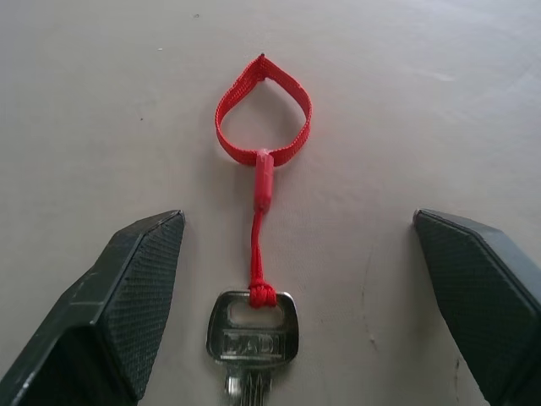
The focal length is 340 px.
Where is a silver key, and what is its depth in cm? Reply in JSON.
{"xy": [250, 351], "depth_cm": 8.9}
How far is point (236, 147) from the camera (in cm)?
10.5
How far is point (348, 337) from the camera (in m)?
0.09
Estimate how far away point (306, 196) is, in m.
0.11
